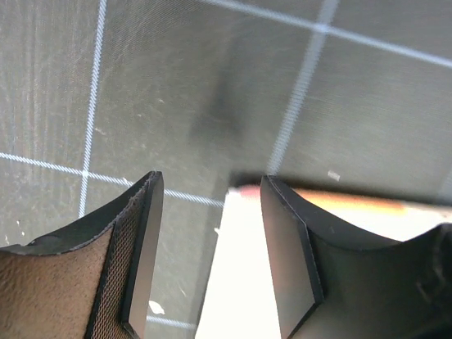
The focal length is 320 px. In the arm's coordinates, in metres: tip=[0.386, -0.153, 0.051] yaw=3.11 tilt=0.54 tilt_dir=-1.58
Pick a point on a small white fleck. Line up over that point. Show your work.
Small white fleck: pixel (156, 308)
Spot straight below the gripper: (212, 157)
Offset right in the image ≈ -0.040 m
Offset up in the image ≈ -0.120 m
Image right, in the arm's axes = (cos(yaw), sin(yaw)) = (cos(3.11), sin(3.11)) = (-1.000, 0.032)
Image up, in the arm's axes = (-sin(yaw), cos(yaw)) = (-0.032, -1.000)
Move = offset right * image right + offset up * image up = -0.040 * (-1.000, 0.032) + (-0.120) * (-0.032, -1.000) = (0.044, 0.119) m
New position = tip + move = (0.386, -0.153) + (0.044, 0.119) = (0.430, -0.034) m
Distance to move = sqrt(0.044^2 + 0.119^2) = 0.127 m
Lined up to begin with (within 0.02 m)? 0.127 >= 0.02, so no
